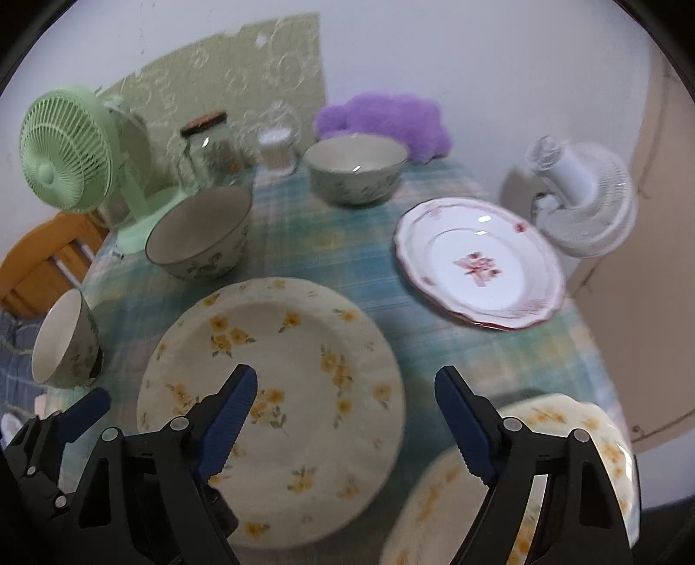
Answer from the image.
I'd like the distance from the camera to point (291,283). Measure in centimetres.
The depth of point (291,283) is 21.9 cm.
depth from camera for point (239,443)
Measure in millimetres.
The range from the camera to point (239,443) is 170 mm.
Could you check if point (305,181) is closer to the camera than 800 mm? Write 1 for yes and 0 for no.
1
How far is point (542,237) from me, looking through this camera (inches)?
Point (542,237) has a depth from the camera of 9.4 in.
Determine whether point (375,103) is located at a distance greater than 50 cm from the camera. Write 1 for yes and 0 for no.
0
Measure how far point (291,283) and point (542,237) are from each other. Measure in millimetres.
The vector from point (291,283) to point (542,237) has a length of 273 mm.
